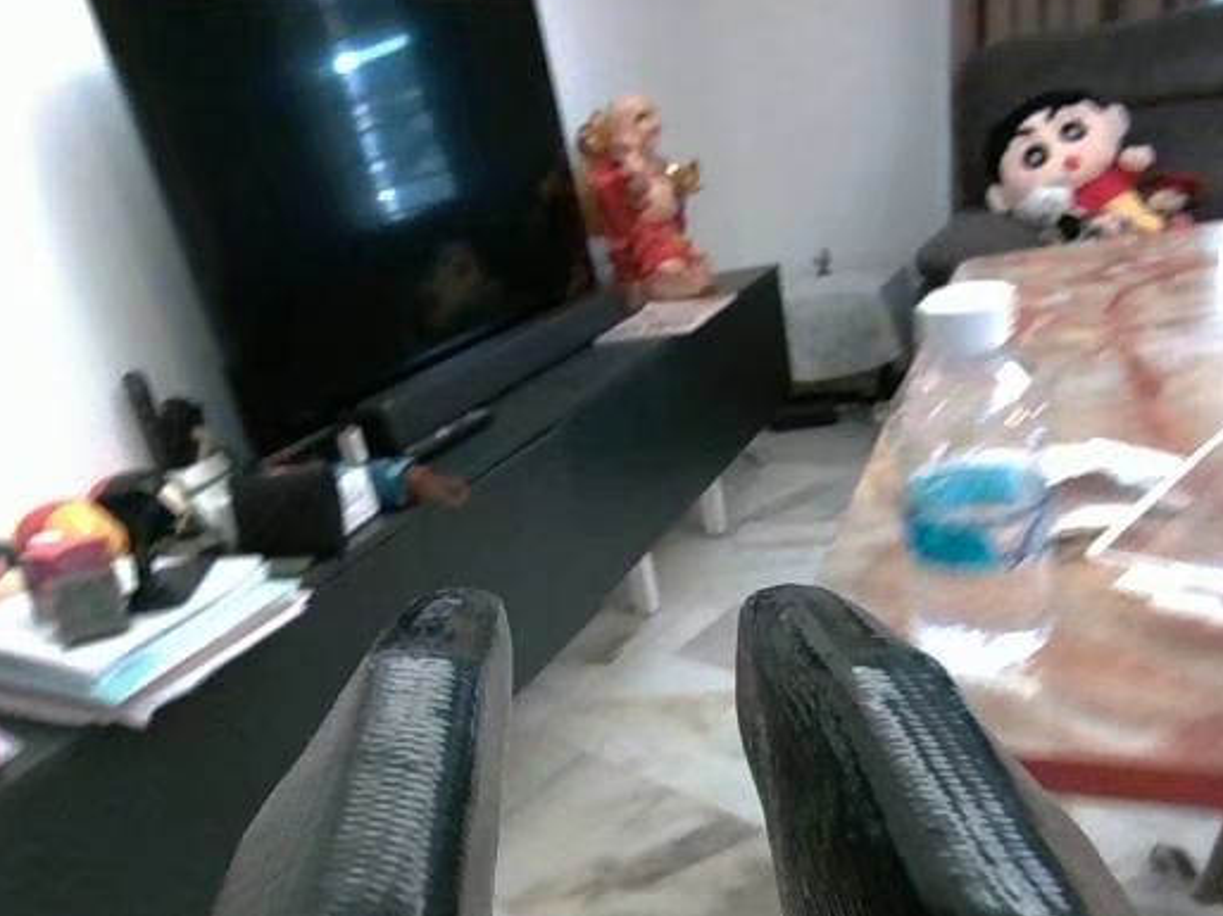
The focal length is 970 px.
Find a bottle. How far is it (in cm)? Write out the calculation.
Position in the image: (967, 434)
Opposite edges: (963, 284), (982, 677)
Apparent span = sqrt((982 - 963)**2 + (677 - 284)**2) = 393 px
Actual span ~ 13.7 cm
Distance = focal length * actual span / apparent span = 970 * 13.7 / 393 = 33.8 cm
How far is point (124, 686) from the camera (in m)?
0.809
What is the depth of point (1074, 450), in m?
0.477
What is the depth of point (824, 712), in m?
0.071
